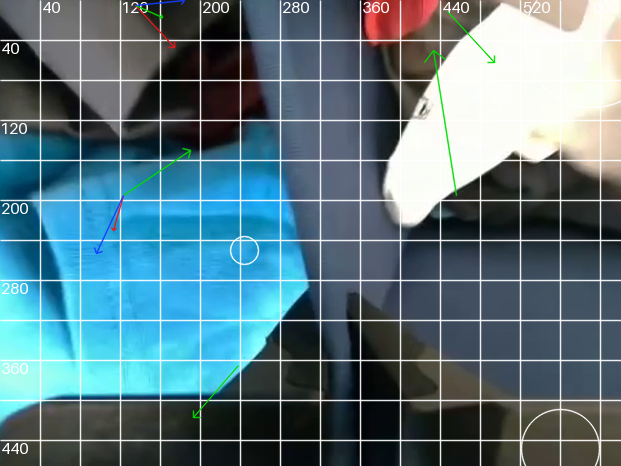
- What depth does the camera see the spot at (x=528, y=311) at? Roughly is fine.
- 7 inches.
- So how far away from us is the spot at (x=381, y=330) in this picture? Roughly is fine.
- 3 inches.
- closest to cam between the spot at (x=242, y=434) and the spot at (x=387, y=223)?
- The spot at (x=242, y=434).
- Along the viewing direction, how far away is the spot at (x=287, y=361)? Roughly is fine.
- 3 inches.
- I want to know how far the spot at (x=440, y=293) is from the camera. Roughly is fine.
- 7 inches.
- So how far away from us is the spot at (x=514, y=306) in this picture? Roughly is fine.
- 7 inches.
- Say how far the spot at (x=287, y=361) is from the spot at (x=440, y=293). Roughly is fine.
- 5 inches.
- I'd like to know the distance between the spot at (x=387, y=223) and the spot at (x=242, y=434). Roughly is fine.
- 5 inches.
